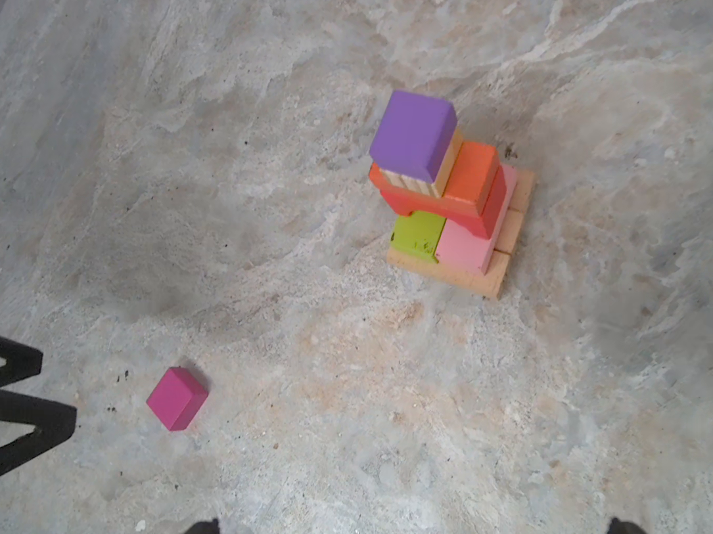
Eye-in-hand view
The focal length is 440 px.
The magenta cube seen at 178,397 is where the purple cube seen at 412,136 has to end up. Which way does it move, left or right?
Answer:
left
which direction does the tower need to be dragged to reach the magenta cube seen at 178,397, right or left?
Answer:
left
is the tower down or up from the magenta cube seen at 178,397 in the photo? one word answer
Answer:
up
With the magenta cube seen at 178,397 as the destination, does the purple cube seen at 412,136 travel closer to the camera or farther from the camera?
Answer:
farther
